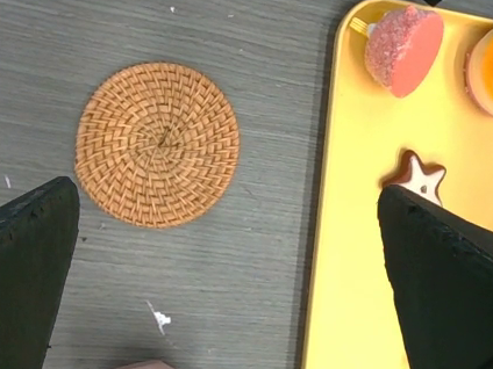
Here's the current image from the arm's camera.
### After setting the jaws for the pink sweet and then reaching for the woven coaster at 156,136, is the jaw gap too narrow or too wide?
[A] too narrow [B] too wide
[A]

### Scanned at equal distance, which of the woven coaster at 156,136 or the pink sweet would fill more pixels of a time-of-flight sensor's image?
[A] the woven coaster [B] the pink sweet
[A]

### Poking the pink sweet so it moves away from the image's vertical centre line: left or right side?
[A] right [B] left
[B]

